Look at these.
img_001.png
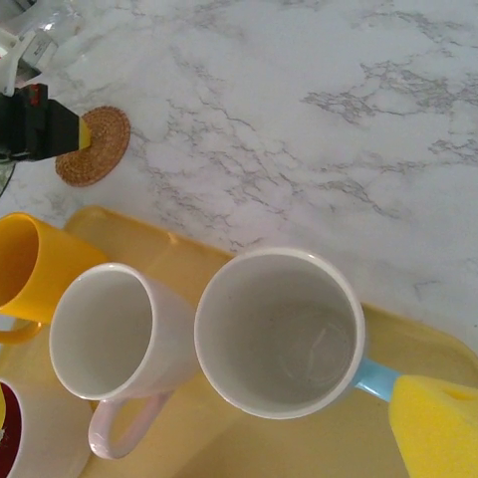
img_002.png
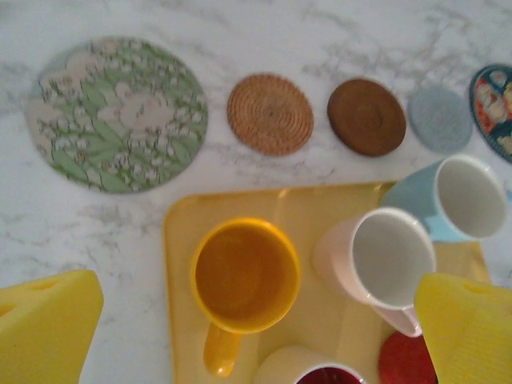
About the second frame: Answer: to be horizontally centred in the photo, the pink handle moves left.
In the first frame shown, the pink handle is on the left.
